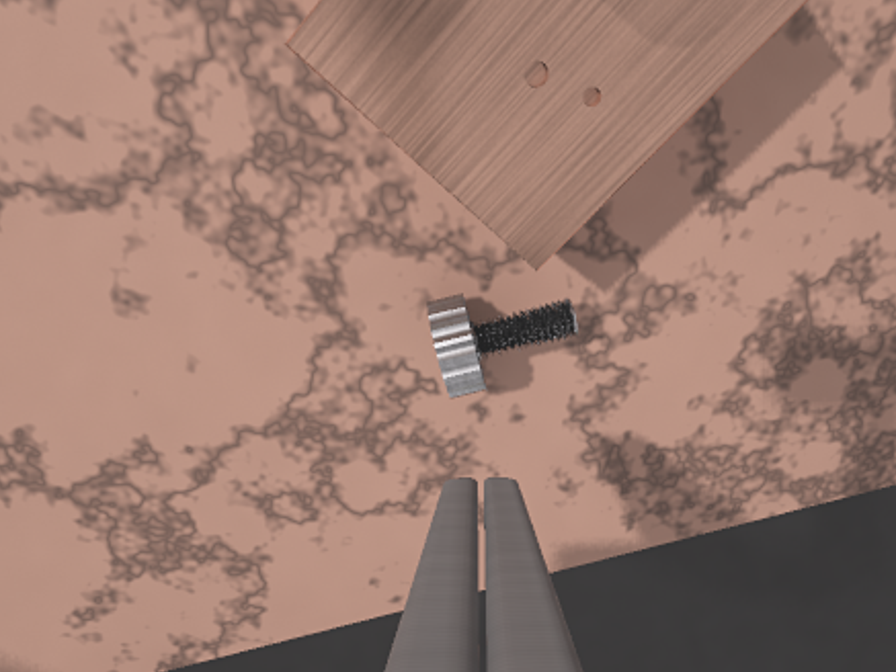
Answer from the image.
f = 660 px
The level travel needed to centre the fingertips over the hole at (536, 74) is 0.078m.
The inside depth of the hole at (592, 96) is 0.003m.
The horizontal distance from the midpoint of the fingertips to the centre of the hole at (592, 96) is 0.077m.
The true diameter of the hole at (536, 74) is 0.005m.
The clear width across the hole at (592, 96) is 0.004m.
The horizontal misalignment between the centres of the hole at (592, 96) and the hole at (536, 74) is 0.013m.
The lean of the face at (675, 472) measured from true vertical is 90 deg.
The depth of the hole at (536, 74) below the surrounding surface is 0.004m.
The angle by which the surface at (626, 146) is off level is 0 deg.
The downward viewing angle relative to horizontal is 64 deg.
